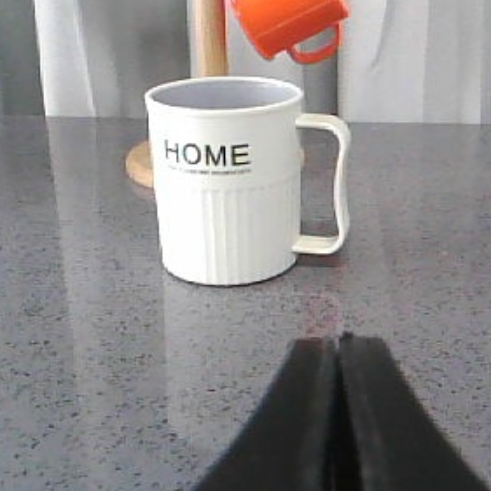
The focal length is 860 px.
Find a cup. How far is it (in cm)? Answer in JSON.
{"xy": [229, 182], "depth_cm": 42.8}
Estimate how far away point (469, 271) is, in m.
0.47
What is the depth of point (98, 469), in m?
0.31
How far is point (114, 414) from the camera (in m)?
0.35
